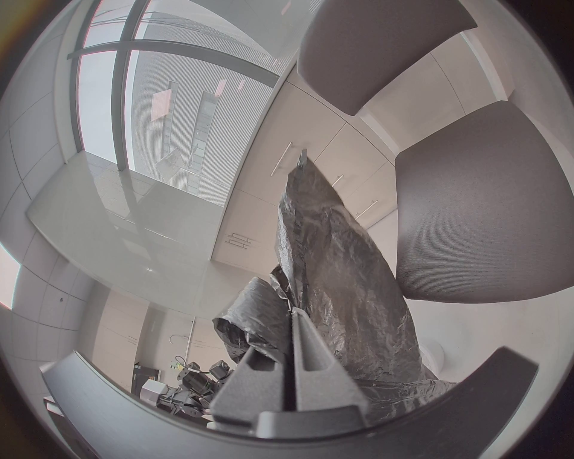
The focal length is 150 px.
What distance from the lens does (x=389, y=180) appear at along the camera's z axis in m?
0.553

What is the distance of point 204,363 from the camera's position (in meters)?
1.642

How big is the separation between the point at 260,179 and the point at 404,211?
1.662 feet

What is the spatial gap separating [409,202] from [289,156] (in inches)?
15.88

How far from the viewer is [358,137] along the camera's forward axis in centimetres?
43.8

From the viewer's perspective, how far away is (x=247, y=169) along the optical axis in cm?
56.5

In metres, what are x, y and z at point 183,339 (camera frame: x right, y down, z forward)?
(-1.674, 1.763, 1.884)

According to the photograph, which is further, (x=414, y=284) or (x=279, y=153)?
(x=279, y=153)

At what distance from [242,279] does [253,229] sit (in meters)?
0.588

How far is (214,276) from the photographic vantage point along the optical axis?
1.119 meters

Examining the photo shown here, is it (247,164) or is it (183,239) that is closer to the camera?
(247,164)

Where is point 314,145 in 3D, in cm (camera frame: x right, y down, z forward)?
(9.6, -28.6, 47.9)

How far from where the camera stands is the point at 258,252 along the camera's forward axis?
105.7cm

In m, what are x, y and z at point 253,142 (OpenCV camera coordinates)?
(-0.114, -0.302, 0.479)

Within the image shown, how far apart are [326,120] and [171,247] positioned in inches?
51.08

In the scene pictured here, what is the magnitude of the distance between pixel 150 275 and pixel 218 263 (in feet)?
1.740

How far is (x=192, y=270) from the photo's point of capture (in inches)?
41.24

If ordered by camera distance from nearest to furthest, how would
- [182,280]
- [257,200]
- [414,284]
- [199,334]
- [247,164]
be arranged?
[414,284], [247,164], [257,200], [182,280], [199,334]

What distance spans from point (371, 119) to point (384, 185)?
348 millimetres

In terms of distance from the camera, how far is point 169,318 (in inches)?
76.99

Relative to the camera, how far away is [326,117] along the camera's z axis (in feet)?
1.316

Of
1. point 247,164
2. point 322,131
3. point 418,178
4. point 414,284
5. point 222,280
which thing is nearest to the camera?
point 414,284

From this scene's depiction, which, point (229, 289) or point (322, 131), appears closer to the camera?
point (322, 131)
